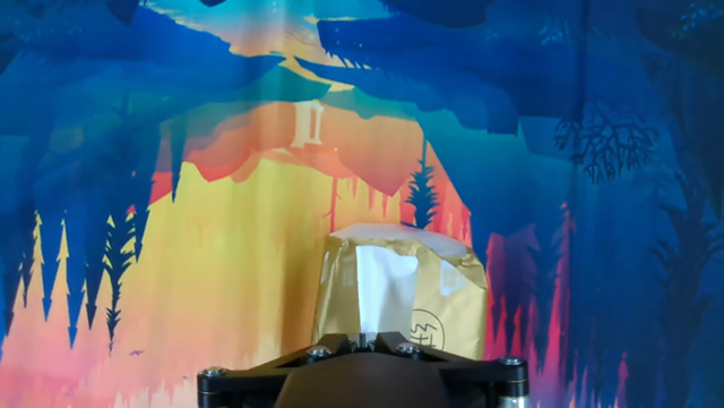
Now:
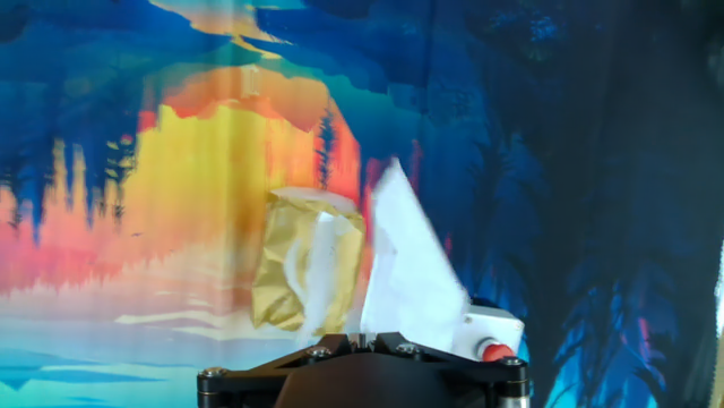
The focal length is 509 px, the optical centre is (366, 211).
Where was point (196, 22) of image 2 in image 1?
[236, 44]
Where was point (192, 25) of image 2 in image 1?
[231, 49]
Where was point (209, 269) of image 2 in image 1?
hidden
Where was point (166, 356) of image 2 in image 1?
out of view
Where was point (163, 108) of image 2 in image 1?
[185, 167]
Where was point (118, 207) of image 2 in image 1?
[112, 313]
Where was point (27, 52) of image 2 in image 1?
[6, 94]
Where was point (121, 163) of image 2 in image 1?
[122, 248]
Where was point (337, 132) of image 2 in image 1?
[438, 194]
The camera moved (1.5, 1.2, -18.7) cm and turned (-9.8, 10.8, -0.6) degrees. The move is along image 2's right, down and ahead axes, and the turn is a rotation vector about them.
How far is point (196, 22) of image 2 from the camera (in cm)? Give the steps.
Same point in image 1: (236, 44)
Lens distortion: small
Corrected for the turn = (236, 44) rotated by (9.8, -10.8, 0.6) degrees = (114, -79)
Disparity in y = -79 − 22 = -101 px
Pixels from centre = -79 − 211 = -290 px
Depth = (focal length × move down − pixels from centre × move ahead) ÷ disparity = (509 × 1.2 − (-290) × (-18.7)) ÷ (-101) = (610.8 − 5423) ÷ (-101) = -4812.2 ÷ (-101) = 47.6 cm
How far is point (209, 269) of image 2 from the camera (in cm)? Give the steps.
Same point in image 1: hidden, so can't triangulate
Estimated depth ≈ 51.0 cm
